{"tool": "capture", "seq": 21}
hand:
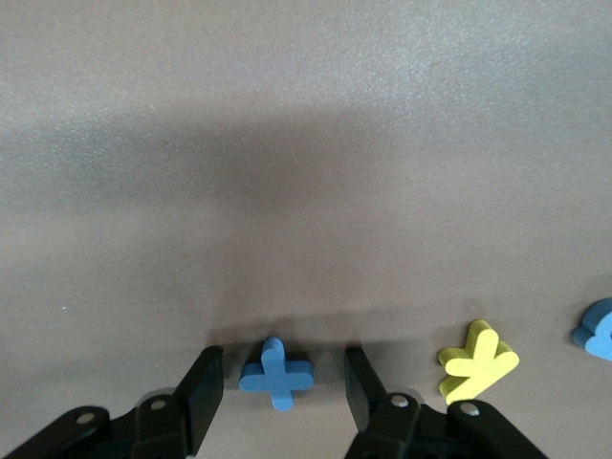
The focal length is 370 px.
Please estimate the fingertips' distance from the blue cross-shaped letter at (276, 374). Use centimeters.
1.9 cm

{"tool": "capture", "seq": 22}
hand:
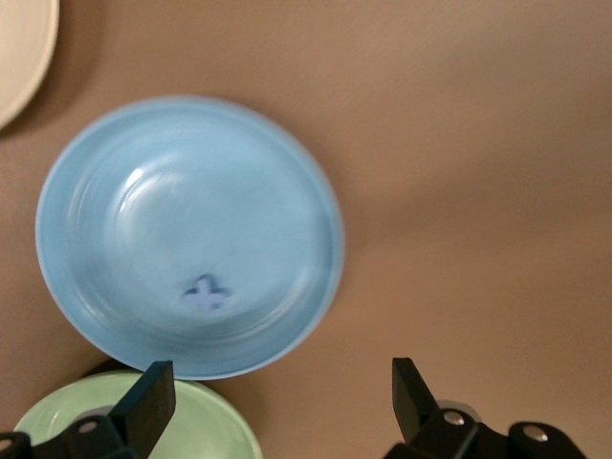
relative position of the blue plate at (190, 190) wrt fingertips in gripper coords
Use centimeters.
Left 6.9 cm, up 7.6 cm, forward 10.1 cm

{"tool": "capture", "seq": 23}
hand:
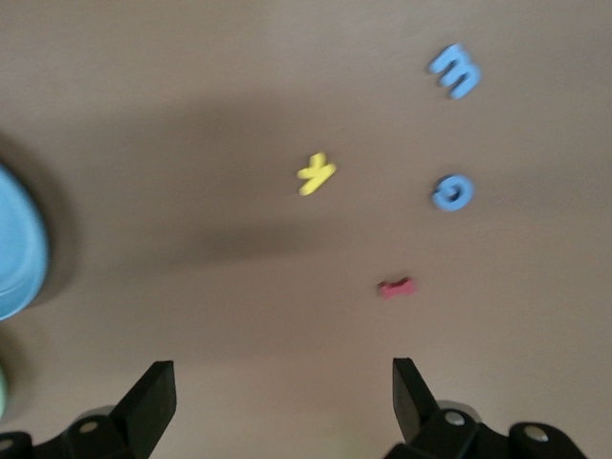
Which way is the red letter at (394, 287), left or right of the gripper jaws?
Right

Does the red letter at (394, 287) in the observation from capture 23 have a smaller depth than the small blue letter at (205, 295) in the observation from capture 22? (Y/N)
N

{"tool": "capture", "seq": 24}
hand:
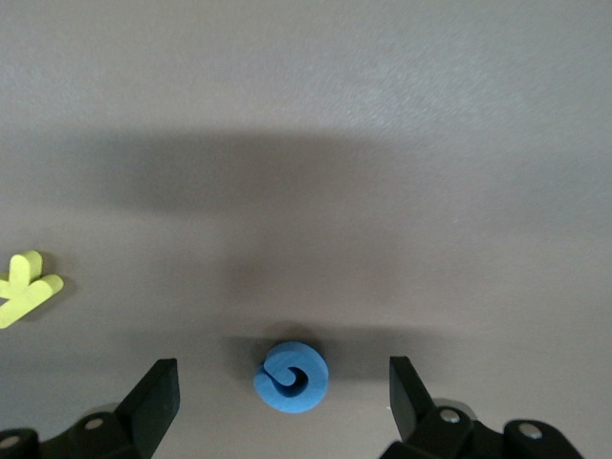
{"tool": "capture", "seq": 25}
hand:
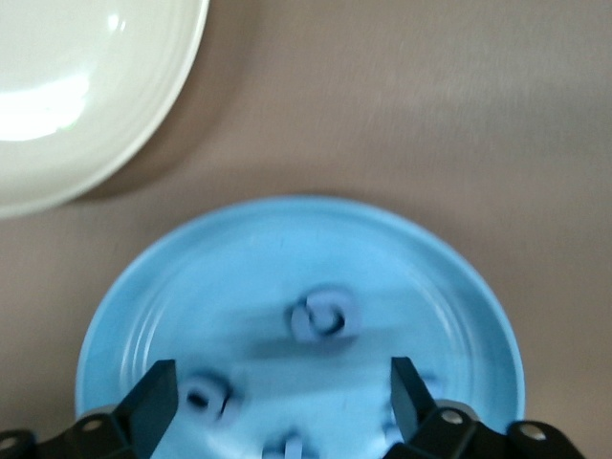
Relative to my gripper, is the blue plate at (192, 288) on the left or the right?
Left

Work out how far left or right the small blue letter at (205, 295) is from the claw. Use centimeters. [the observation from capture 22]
Left 6.4 cm

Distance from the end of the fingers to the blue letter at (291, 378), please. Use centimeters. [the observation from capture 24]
0.6 cm

